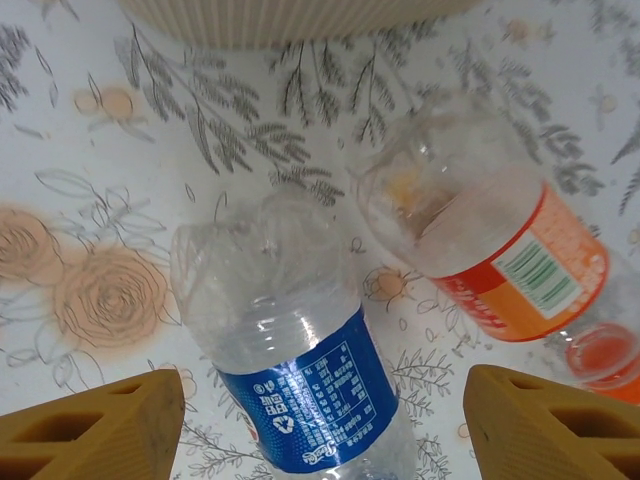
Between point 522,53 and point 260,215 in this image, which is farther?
point 522,53

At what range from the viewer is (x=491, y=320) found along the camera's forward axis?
0.150 m

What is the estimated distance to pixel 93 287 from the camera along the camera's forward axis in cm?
15.7

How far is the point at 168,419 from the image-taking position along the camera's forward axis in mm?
86

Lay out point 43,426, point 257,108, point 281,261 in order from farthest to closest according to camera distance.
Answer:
1. point 257,108
2. point 281,261
3. point 43,426

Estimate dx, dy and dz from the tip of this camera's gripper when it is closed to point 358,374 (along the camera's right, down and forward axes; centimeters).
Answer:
(1.2, 0.8, 3.3)

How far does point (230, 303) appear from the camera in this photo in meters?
0.119

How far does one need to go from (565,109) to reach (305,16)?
0.470 ft

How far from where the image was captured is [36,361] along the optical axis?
0.155 metres

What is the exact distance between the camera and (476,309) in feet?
0.491

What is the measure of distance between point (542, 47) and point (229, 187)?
0.542 ft

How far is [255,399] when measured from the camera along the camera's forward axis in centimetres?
12.3

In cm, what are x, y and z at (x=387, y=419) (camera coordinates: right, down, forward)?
(2.4, 6.1, 13.4)

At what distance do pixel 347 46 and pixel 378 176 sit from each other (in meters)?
0.057

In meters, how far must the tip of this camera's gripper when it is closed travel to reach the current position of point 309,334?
0.028

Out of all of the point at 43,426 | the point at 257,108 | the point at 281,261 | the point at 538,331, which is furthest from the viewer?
the point at 257,108

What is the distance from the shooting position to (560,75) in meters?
0.193

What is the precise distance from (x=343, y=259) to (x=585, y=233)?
0.088 m

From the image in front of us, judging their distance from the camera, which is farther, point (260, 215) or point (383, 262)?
point (383, 262)

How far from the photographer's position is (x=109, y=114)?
152 millimetres

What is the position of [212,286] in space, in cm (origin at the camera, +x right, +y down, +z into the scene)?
(-3.2, 1.4, 12.1)

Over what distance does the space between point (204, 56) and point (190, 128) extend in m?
0.029

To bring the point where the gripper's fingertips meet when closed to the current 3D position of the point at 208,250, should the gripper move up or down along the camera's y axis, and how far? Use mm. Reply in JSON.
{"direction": "up", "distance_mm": 32}

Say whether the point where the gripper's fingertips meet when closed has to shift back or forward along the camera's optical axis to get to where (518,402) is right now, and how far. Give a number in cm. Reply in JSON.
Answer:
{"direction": "back", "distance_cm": 2.3}

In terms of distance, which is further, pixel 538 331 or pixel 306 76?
pixel 306 76

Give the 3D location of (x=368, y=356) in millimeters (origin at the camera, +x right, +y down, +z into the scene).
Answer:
(17, 38, 129)
